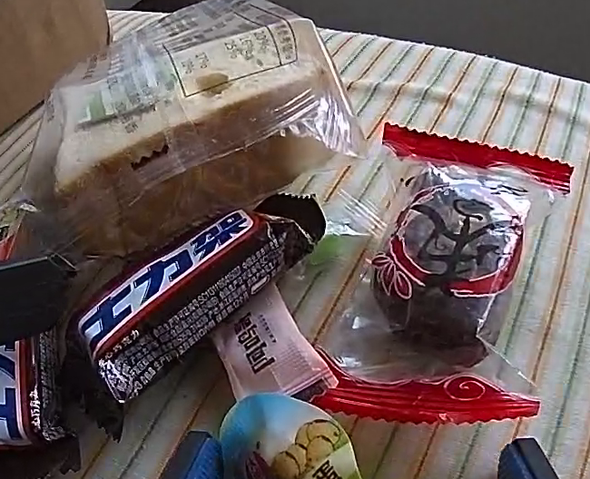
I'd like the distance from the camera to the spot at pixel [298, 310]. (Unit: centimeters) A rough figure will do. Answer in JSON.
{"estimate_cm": 15}

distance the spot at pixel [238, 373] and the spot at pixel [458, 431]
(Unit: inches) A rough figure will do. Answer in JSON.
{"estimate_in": 2}

